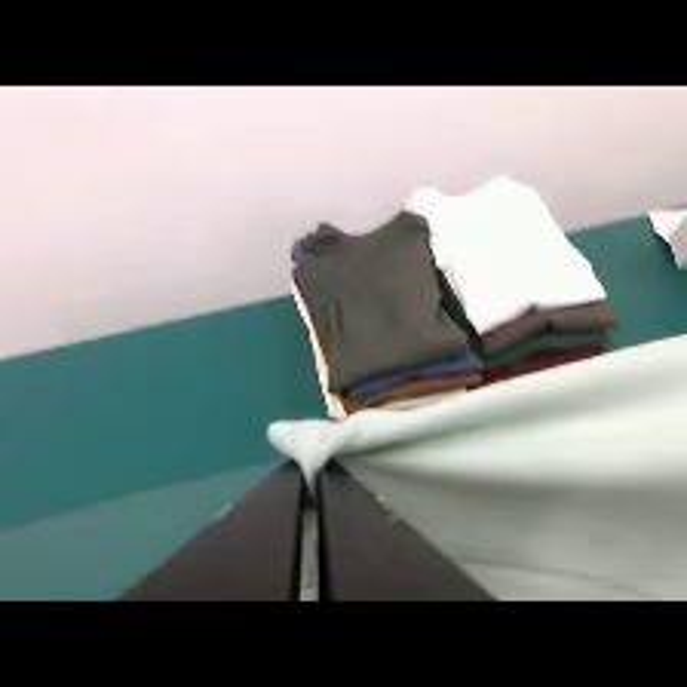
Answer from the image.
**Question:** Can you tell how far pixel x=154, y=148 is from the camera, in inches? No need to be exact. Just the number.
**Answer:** 36

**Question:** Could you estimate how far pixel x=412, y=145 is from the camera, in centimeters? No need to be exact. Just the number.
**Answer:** 101

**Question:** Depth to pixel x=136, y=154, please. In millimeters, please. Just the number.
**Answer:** 904

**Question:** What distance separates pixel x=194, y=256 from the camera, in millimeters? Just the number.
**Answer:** 1016

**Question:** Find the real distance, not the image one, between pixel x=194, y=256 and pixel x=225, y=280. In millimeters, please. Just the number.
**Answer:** 63

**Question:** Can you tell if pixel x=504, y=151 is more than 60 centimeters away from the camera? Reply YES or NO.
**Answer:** YES

